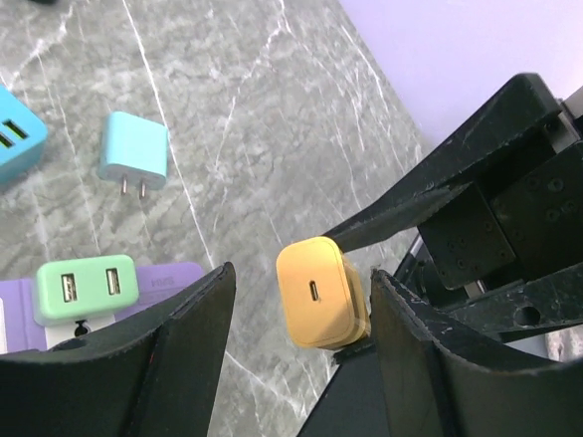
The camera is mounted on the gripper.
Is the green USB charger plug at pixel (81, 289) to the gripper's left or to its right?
left
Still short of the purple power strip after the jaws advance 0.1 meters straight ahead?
no
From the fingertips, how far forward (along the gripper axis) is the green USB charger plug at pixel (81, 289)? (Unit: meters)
0.007 meters
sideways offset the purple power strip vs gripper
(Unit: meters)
left 0.092 meters
